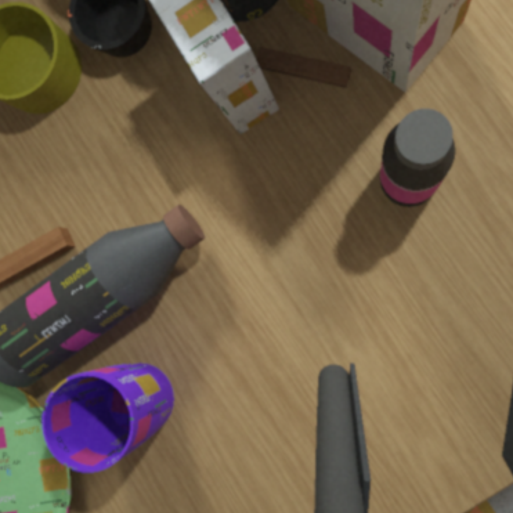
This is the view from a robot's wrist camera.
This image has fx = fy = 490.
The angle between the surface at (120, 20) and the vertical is 90°.
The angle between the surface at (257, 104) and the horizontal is 90°.
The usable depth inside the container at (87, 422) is 0.07 metres.
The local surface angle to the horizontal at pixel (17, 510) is 0°.
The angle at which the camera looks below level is 76°.
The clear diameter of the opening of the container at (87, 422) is 0.06 metres.
